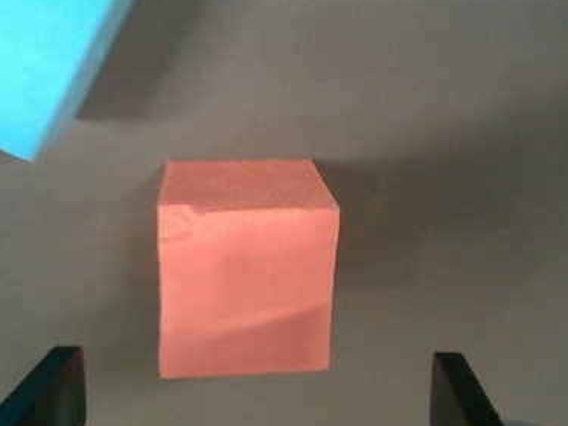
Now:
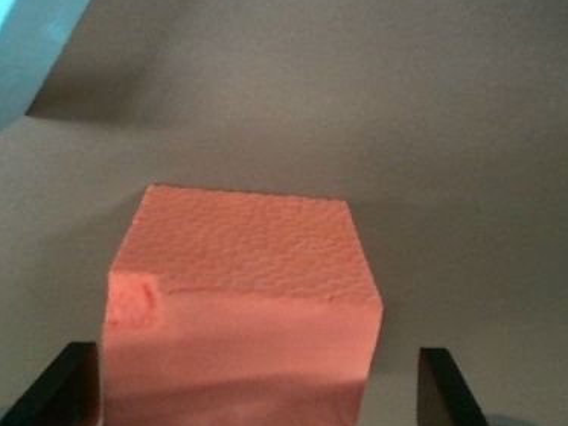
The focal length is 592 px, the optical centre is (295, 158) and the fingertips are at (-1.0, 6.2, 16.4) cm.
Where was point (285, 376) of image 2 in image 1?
[280, 263]
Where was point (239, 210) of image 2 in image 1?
[236, 169]
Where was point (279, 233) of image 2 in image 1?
[266, 179]
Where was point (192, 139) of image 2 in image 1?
[196, 124]
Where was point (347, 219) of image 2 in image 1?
[313, 168]
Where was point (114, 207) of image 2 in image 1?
[144, 181]
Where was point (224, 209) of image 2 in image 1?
[225, 169]
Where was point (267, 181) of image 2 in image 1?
[252, 151]
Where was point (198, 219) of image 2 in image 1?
[209, 176]
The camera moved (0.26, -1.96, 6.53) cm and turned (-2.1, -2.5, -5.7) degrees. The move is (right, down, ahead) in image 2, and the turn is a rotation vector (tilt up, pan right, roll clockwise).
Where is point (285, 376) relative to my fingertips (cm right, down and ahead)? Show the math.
In image 1: (280, 263)
Lens distortion: small
With the camera's turn undone = (280, 263) rotated by (2.1, 2.5, 5.7) degrees = (297, 240)
Parallax in y = 240 - 376 = -136 px
Pixels from centre = 240 - 158 = 82 px
Depth = (focal length * move down - pixels from centre * move ahead) / parallax = (592 * (-1.96) - 82 * 6.53) / (-136) = (-1160.32 - 535.46) / (-136) = -1695.78 / (-136) = 12.5 cm
Right of the camera = (x - centre x) * depth / focal length = (285 - 295) * 12.5 / 592 = -0.2 cm
Down from the camera = (y - centre y) * depth / focal length = (376 - 158) * 12.5 / 592 = 4.6 cm
From the fingertips = (right, down, depth) - fingertips = (-0.2, 4.6, 12.5) - (-1.0, 6.2, 16.4) = (0.8, -1.6, -3.9) cm
If I closed now, would that point be between the fingertips? no
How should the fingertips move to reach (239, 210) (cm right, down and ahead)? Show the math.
In image 1: (236, 169)
Lens distortion: small
With the camera's turn undone = (236, 169) rotated by (2.1, 2.5, 5.7) degrees = (262, 143)
Parallax in y = 143 - 210 = -67 px
Pixels from centre = 143 - 158 = -15 px
Depth = (focal length * move down - pixels from centre * move ahead) / parallax = (592 * (-1.96) - (-15) * 6.53) / (-67) = (-1160.32 - (-97.95)) / (-67) = -1062.37 / (-67) = 15.9 cm
Right of the camera = (x - centre x) * depth / focal length = (239 - 295) * 15.9 / 592 = -1.5 cm
Down from the camera = (y - centre y) * depth / focal length = (210 - 158) * 15.9 / 592 = 1.4 cm
From the fingertips = (right, down, depth) - fingertips = (-1.5, 1.4, 15.9) - (-1.0, 6.2, 16.4) = (-0.5, -4.8, -0.5) cm
If I closed now, would that point be between the fingertips? no
